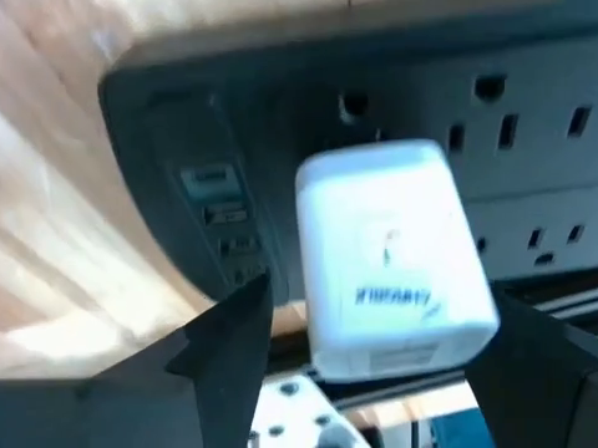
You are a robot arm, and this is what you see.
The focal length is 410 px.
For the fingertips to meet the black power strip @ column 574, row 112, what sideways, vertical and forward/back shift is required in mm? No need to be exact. 54 to the right, 46 up, 13 forward
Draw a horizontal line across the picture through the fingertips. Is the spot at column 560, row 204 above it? yes
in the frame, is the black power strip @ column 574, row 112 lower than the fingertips no
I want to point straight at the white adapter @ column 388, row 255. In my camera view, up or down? up
